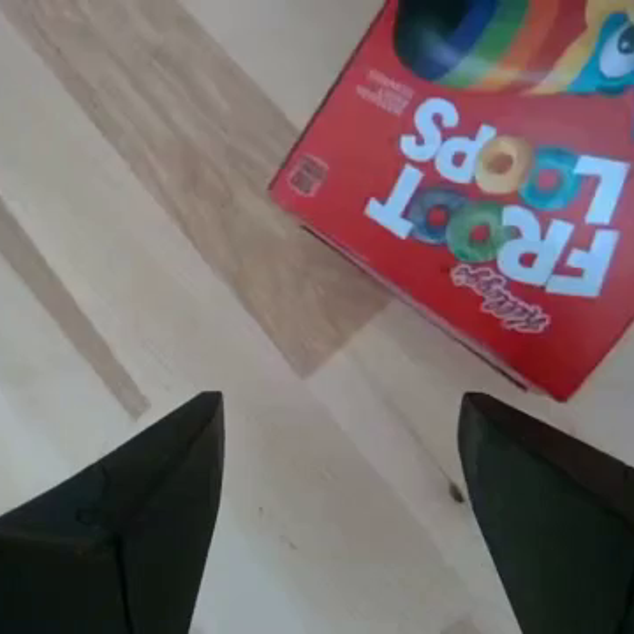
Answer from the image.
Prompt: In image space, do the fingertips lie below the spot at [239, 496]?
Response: no

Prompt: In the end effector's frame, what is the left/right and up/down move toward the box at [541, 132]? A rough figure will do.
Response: right by 4 cm, up by 5 cm

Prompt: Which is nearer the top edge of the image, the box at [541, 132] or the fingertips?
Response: the box at [541, 132]

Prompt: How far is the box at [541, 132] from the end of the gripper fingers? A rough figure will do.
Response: 6 cm

